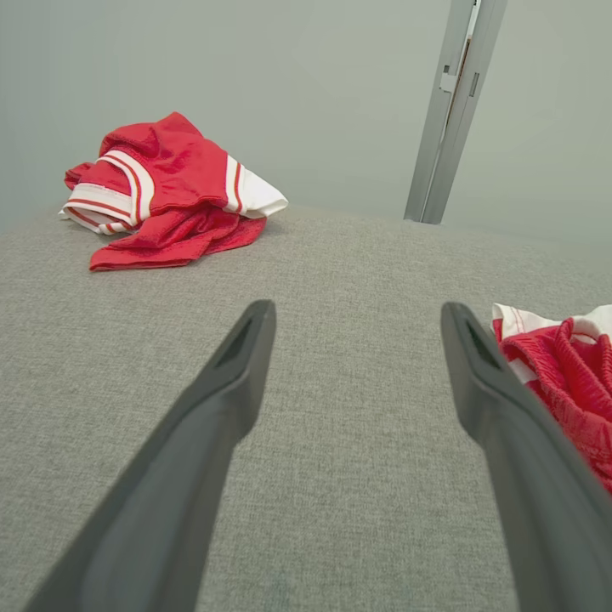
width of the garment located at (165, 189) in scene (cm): 15.3
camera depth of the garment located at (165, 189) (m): 0.341
